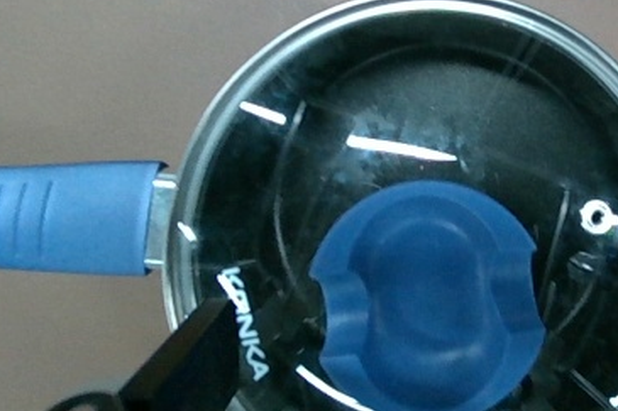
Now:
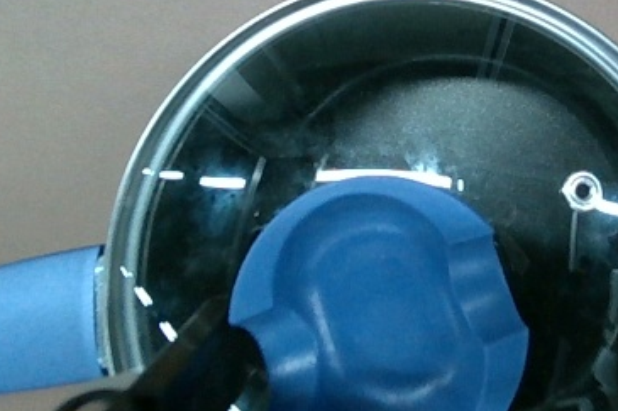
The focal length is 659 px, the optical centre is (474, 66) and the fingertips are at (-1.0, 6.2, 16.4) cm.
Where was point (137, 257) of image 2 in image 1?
[195, 182]
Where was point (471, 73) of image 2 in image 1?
[497, 68]
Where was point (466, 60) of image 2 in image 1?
[496, 56]
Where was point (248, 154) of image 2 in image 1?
[291, 97]
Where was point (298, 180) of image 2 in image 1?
[337, 138]
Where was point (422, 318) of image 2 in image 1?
[458, 300]
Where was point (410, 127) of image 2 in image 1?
[442, 112]
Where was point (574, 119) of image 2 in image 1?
[577, 128]
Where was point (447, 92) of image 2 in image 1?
[473, 80]
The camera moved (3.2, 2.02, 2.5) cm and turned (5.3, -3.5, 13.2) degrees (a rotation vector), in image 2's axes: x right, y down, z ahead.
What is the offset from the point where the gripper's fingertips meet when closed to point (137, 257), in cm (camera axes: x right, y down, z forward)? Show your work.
Same point in image 1: (195, 182)
Lens distortion: small
Without the rotation = (195, 182) rotated by (-5.3, 3.5, -13.2) degrees = (275, 299)
Parallax in x = 275 - 137 = 138 px
Pixels from centre = 275 - 474 = -199 px
Depth = (focal length · move right - pixels from centre · move ahead) / parallax = (659 · 3.2 - (-199) · 2.5) / 138 = (2108.8 - (-497.5)) / 138 = 2606.3 / 138 = 18.9 cm
Right of the camera ≈ -9.8 cm
Down from the camera ≈ 5.6 cm
From the fingertips = (right, down, depth) - fingertips = (-9.8, 5.6, 18.9) - (-1.0, 6.2, 16.4) = (-8.8, -0.6, 2.5) cm
Is that point where the fingertips would close? no
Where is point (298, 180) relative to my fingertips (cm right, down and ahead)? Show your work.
Same point in image 1: (337, 138)
Lens distortion: small
Without the rotation = (337, 138) rotated by (-5.3, 3.5, -13.2) degrees = (403, 224)
Parallax in x = 403 - 298 = 105 px
Pixels from centre = 403 - 474 = -71 px
Depth = (focal length · move right - pixels from centre · move ahead) / parallax = (659 · 3.2 - (-71) · 2.5) / 105 = (2108.8 - (-177.5)) / 105 = 2286.3 / 105 = 21.8 cm
Right of the camera = (x - centre x) · depth / focal length = (298 - 474) · 21.8 / 659 = -5.8 cm
Down from the camera = (y - centre y) · depth / focal length = (180 - 66) · 21.8 / 659 = 3.8 cm
From the fingertips = (right, down, depth) - fingertips = (-5.8, 3.8, 21.8) - (-1.0, 6.2, 16.4) = (-4.8, -2.4, 5.4) cm
Is that point where the fingertips would close? no
